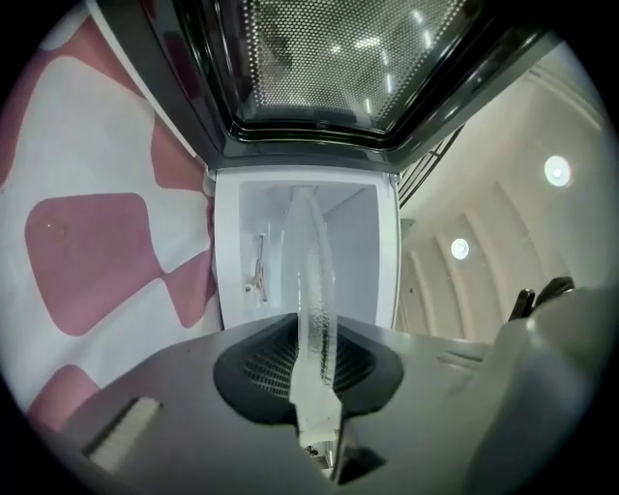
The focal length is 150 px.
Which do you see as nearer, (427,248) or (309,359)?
(309,359)

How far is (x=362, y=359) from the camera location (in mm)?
63

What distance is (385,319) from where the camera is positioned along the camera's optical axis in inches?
7.05

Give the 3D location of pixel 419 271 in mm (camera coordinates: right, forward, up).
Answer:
(3704, 4077, -809)

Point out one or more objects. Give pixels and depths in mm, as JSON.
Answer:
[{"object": "plate", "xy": [311, 290], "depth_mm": 99}]

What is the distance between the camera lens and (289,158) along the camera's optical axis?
135 mm

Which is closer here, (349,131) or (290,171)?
(349,131)

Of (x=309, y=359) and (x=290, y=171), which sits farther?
(x=290, y=171)

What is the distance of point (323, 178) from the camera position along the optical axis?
164 millimetres

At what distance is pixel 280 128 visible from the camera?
0.352 feet

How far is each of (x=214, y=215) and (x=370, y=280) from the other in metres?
0.224

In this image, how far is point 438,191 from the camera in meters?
2.439

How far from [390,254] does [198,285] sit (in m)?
0.232

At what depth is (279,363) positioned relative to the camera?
0.268ft

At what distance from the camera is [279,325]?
9.0 centimetres

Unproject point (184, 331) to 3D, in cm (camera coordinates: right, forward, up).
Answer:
(-11.2, 10.1, -7.8)

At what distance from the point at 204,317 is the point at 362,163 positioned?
24.7 centimetres

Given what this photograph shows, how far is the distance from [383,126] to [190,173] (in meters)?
0.194
